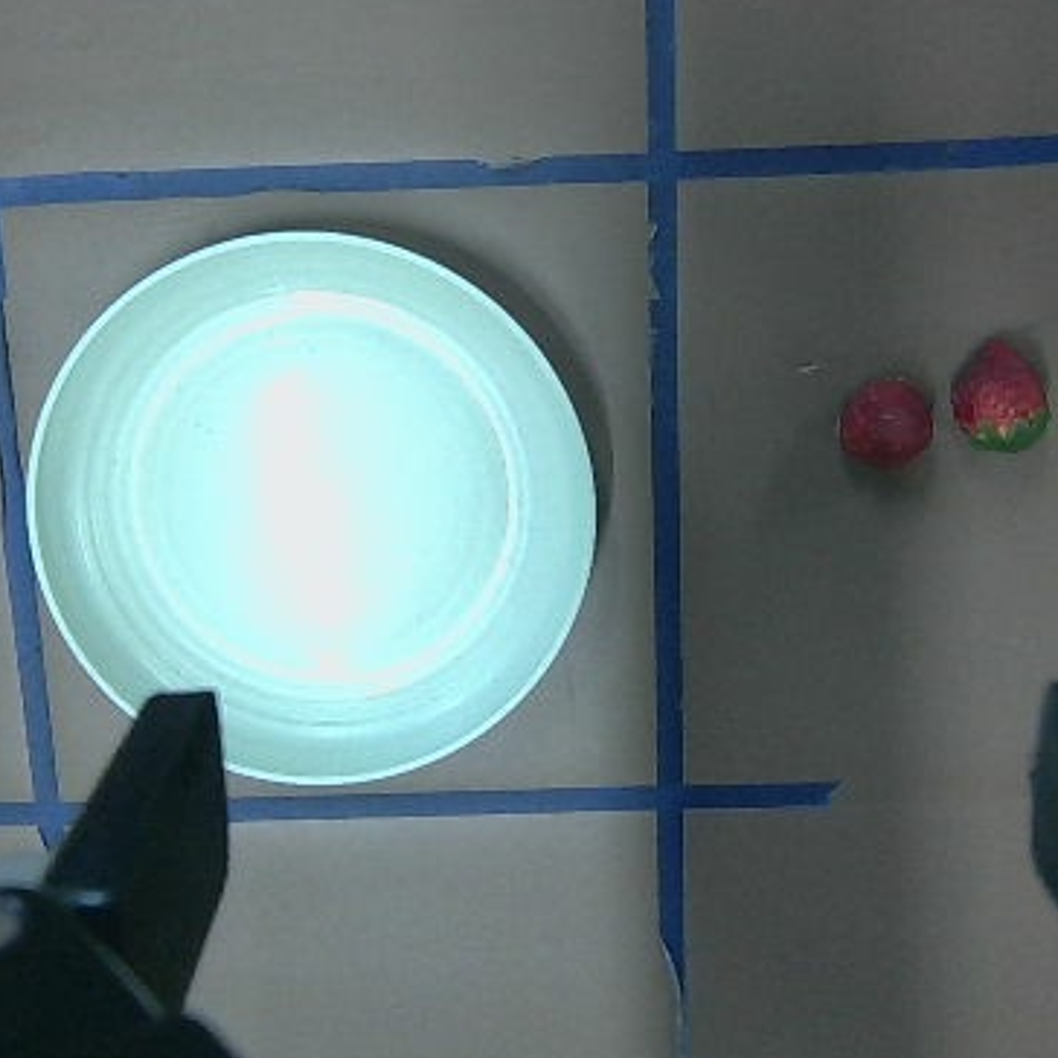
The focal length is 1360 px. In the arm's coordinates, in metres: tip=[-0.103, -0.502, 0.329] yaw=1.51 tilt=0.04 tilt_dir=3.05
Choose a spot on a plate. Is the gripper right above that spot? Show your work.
Plate: pixel (315, 489)
Spot straight below the gripper: (582, 355)
Gap right in the picture ≈ -0.096 m
Gap up in the picture ≈ -0.046 m
Picture right, in the arm's axes = (cos(yaw), sin(yaw)) = (cos(1.51), sin(1.51)) = (0.061, 0.998)
Picture up, in the arm's axes = (-sin(yaw), cos(yaw)) = (-0.998, 0.061)
Move = gap right × picture right + gap up × picture up = -0.096 × (0.061, 0.998) + (-0.046) × (-0.998, 0.061) = (0.040, -0.099) m
New position = tip + move = (-0.103, -0.502) + (0.040, -0.099) = (-0.063, -0.601) m
Distance to move = √(0.040² + (-0.099)²) = 0.107 m
Lined up (within 0.02 m)? 0.107 ≥ 0.02, so no
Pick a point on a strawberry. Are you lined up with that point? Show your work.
Strawberry: pixel (1001, 396)
Spot straight below the gripper: (582, 355)
Gap right in the picture ≈ 0.139 m
Gap up in the picture ≈ -0.012 m
Picture right, in the arm's axes = (cos(yaw), sin(yaw)) = (cos(1.51), sin(1.51)) = (0.061, 0.998)
Picture up, in the arm's axes = (-sin(yaw), cos(yaw)) = (-0.998, 0.061)
Move = gap right × picture right + gap up × picture up = 0.139 × (0.061, 0.998) + (-0.012) × (-0.998, 0.061) = (0.020, 0.138) m
New position = tip + move = (-0.103, -0.502) + (0.020, 0.138) = (-0.083, -0.364) m
Distance to move = √(0.020² + 0.138²) = 0.139 m
Lined up (within 0.02 m)? 0.139 ≥ 0.02, so no
